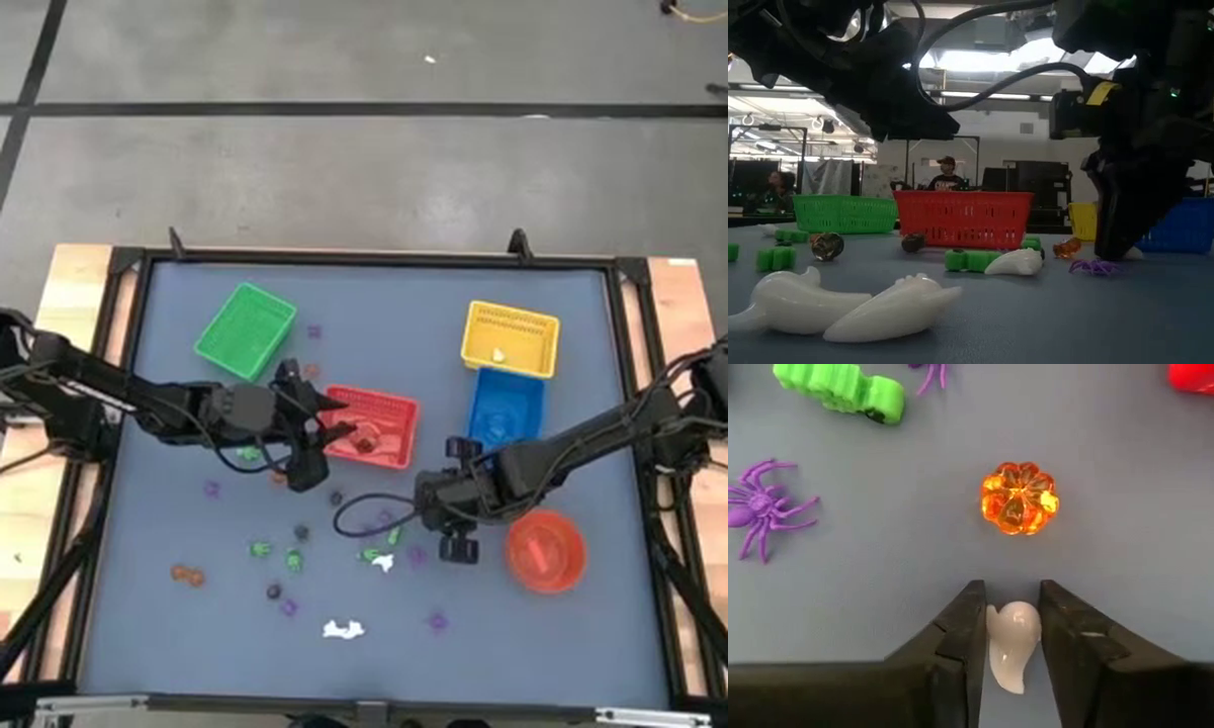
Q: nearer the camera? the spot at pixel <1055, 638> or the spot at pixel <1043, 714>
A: the spot at pixel <1055, 638>
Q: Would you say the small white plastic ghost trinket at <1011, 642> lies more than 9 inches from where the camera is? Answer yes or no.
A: no
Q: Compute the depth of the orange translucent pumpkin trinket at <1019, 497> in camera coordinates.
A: 3.8 inches
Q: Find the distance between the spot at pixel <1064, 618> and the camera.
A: 3.1 inches
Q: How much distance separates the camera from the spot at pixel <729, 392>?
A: 4.1 inches
